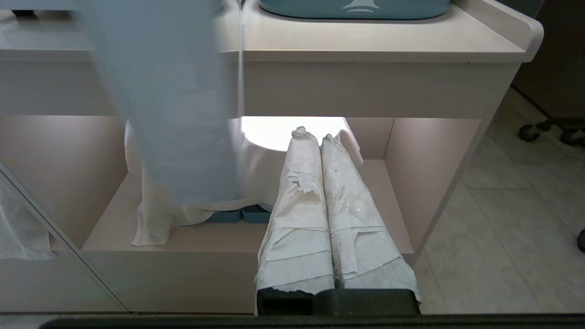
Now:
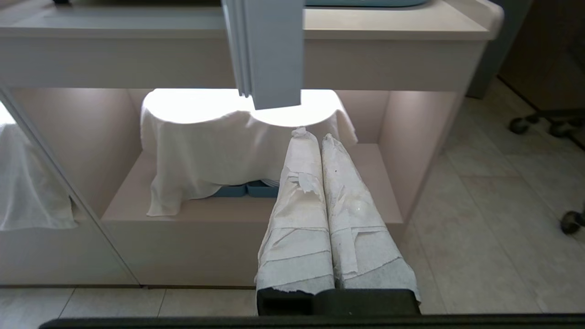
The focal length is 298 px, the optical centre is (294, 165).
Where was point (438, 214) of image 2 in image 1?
[446, 230]
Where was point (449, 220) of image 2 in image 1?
[459, 237]
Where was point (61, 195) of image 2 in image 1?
[36, 223]
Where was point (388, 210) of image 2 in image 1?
[397, 237]
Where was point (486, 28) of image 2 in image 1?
[522, 48]
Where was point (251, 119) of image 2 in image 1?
[246, 142]
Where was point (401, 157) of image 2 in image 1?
[412, 180]
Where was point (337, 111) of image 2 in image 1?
[341, 131]
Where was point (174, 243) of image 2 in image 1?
[163, 273]
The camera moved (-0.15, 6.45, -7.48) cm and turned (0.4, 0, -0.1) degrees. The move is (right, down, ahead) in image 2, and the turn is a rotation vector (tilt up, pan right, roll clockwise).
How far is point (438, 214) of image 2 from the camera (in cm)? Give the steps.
In image 1: (446, 230)
Lens distortion: small
With the camera's turn undone = (446, 230) rotated by (-0.4, 0, 0.1) degrees = (446, 232)
Shift in y = 232 − 214 = 18 px
Pixels from centre = 232 − 165 = 67 px
Depth = (focal length × move down − pixels from centre × move ahead) ÷ shift = (298 × 6.45 − 67 × (-7.48)) ÷ 18 = (1922.1 − (-501.16)) ÷ 18 = 2423.26 ÷ 18 = 134.6 cm
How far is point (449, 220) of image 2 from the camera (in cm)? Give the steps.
In image 1: (459, 237)
Lens distortion: small
With the camera's turn undone = (459, 237) rotated by (-0.4, 0, 0.1) degrees = (459, 239)
Shift in y = 239 − 220 = 19 px
Pixels from centre = 239 − 165 = 74 px
Depth = (focal length × move down − pixels from centre × move ahead) ÷ shift = (298 × 6.45 − 74 × (-7.48)) ÷ 19 = (1922.1 − (-553.52)) ÷ 19 = 2475.62 ÷ 19 = 130.3 cm
